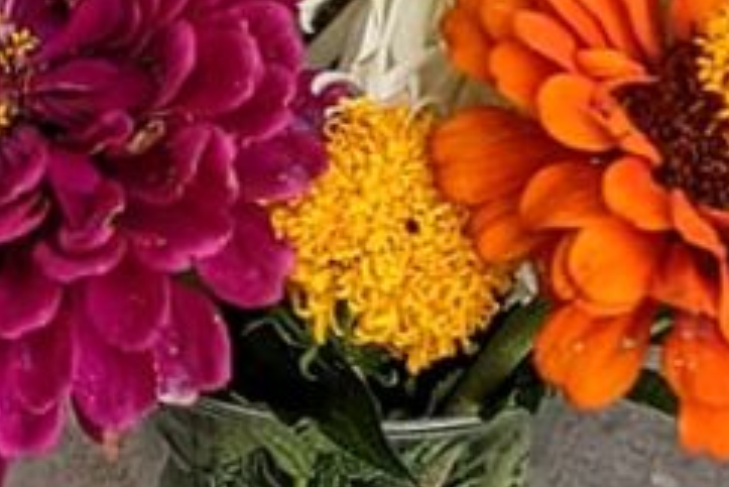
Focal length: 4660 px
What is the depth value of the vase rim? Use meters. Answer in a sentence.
From the lens, the vase rim is about 0.751 m away.

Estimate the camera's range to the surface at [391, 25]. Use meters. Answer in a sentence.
Looking through the camera, the surface at [391, 25] is about 0.692 m away.

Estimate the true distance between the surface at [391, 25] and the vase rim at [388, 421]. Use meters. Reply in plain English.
Straight-line distance, the surface at [391, 25] to the vase rim at [388, 421]: 0.086 m.

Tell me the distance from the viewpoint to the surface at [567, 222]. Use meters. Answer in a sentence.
In this image, the depth of the surface at [567, 222] is roughly 0.664 m.

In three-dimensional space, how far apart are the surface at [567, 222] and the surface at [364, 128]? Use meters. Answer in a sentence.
Taking depth into account, the surface at [567, 222] and the surface at [364, 128] are 0.041 m apart.

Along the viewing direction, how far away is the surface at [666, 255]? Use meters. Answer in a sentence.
The picture puts the surface at [666, 255] at a depth of 0.663 m.

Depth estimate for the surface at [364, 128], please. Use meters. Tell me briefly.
The depth at the surface at [364, 128] is 0.692 m.

